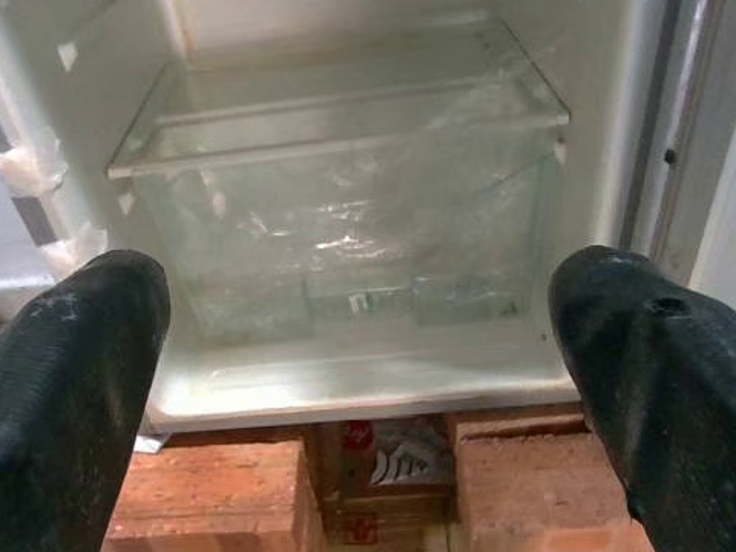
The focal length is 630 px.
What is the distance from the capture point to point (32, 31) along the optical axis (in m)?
0.410

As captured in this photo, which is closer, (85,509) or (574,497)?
(85,509)

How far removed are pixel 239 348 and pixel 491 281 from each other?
10.49 inches

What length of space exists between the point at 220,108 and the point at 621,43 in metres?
0.395

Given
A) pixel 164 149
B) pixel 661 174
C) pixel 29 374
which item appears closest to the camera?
pixel 29 374

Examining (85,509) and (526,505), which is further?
(526,505)

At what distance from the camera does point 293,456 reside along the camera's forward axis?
2.008 ft

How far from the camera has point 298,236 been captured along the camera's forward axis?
1.917ft

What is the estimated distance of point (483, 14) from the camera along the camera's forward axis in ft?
2.268

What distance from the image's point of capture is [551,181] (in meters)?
0.541

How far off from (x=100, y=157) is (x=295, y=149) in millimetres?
161

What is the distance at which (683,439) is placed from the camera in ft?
0.234

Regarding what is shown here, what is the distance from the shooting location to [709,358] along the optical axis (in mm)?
69

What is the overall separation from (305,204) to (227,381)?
0.651ft

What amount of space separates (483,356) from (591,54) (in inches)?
11.63

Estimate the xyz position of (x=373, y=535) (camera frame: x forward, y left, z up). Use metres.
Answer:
(0.748, -0.005, -0.305)

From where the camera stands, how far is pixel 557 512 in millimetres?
543

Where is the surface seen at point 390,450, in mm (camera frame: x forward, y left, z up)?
(827, -28, -226)

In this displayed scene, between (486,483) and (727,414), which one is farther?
(486,483)

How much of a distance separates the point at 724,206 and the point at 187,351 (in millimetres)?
487

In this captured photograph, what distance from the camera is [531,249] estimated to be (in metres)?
0.601

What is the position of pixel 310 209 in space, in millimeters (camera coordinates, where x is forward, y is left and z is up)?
(563, 53, 60)

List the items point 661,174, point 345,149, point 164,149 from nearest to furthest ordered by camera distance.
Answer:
point 661,174 < point 345,149 < point 164,149
